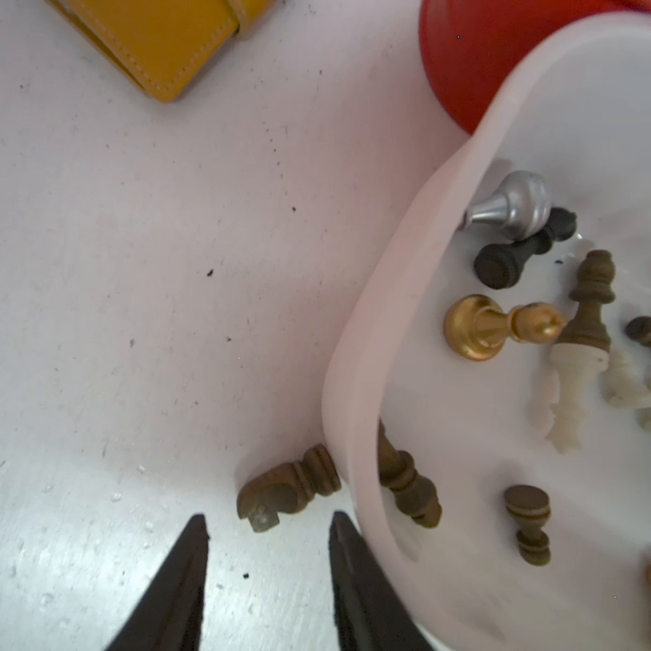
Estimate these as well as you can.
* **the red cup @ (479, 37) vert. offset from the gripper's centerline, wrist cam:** up by 0.116 metres
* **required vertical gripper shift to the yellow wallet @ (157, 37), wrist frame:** up by 0.115 metres
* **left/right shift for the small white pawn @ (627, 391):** right by 0.157 metres
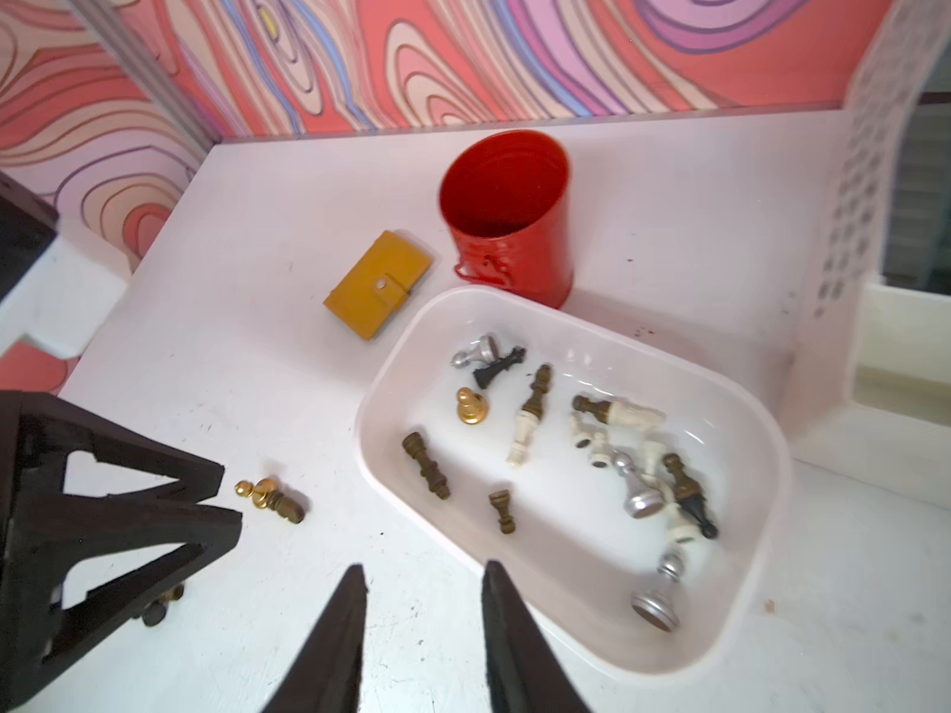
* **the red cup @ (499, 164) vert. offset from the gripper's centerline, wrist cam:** up by 0.072 metres
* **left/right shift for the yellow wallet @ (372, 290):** left by 0.060 metres
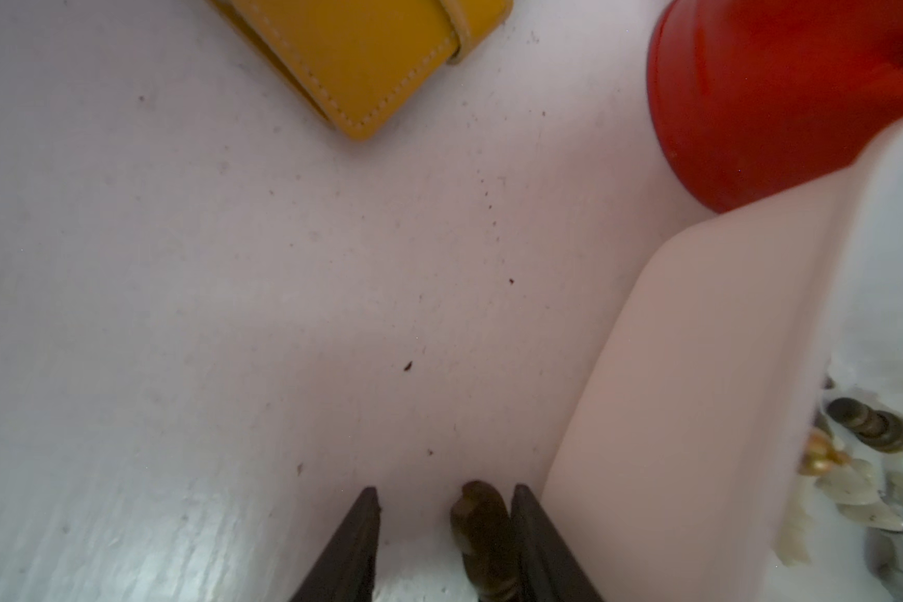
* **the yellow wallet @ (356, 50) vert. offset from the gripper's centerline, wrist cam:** up by 0.102 metres
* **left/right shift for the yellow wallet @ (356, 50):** left by 0.024 metres
